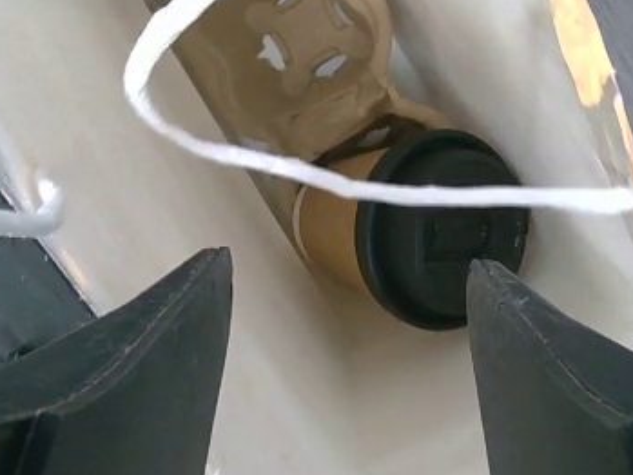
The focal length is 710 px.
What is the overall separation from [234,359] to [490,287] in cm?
10.9

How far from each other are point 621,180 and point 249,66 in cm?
26.0

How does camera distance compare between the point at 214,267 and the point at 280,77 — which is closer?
the point at 214,267

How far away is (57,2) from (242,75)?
0.154 meters

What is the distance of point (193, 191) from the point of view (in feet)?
0.880

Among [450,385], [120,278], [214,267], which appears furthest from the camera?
[450,385]

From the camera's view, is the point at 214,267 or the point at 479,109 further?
the point at 479,109

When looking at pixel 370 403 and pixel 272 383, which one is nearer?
pixel 272 383

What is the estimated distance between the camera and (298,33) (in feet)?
1.269

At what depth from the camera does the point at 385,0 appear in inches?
14.37

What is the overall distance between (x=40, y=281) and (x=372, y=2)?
0.253 m

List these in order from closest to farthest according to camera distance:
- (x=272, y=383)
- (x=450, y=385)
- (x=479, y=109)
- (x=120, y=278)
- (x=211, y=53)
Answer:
(x=120, y=278) → (x=272, y=383) → (x=450, y=385) → (x=479, y=109) → (x=211, y=53)

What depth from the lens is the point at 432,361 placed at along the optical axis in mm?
302

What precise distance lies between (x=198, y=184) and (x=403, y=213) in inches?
3.25

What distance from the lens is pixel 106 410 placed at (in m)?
0.080

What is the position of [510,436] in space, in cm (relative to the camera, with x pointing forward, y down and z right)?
(10.7, 3.0, 2.9)

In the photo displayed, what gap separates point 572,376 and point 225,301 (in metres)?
0.079

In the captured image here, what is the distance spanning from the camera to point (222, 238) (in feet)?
0.883

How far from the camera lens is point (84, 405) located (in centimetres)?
7.4

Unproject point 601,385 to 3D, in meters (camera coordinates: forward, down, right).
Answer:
(0.079, 0.017, 0.032)

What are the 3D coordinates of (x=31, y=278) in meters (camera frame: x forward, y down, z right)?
(0.429, 0.023, -0.167)

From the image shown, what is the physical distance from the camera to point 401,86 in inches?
15.85

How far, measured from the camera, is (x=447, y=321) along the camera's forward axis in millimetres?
308
